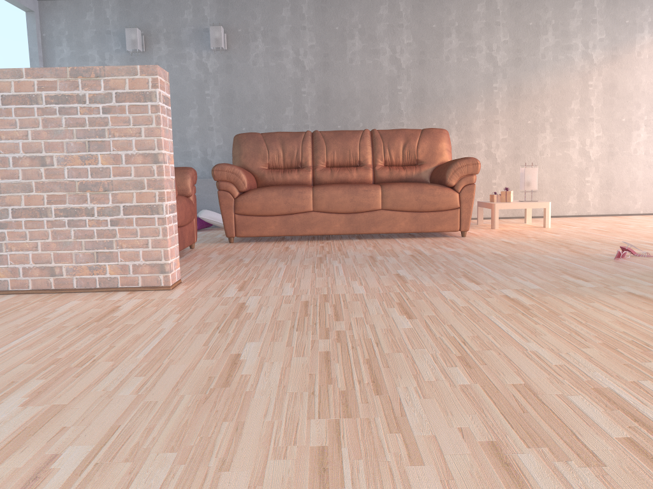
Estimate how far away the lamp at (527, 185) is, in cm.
544.6
